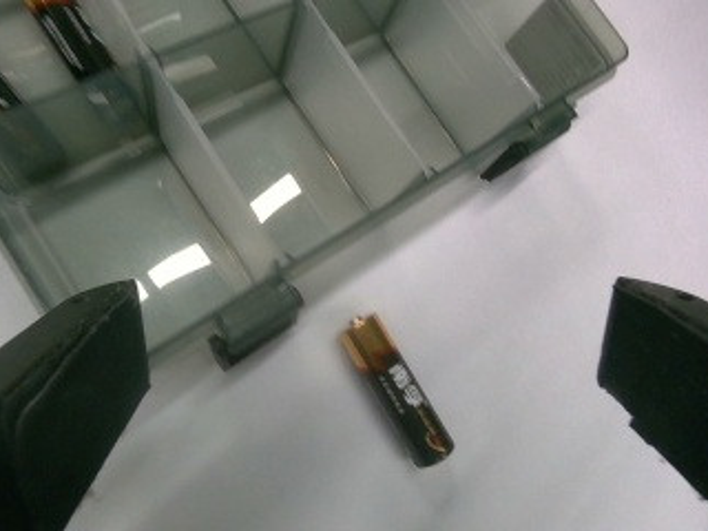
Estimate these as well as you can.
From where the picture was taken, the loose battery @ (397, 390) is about 0.147 meters away.
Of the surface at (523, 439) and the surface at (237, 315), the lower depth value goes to the surface at (237, 315).
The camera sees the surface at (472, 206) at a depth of 0.187 meters.
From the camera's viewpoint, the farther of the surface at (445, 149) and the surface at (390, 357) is the surface at (445, 149).
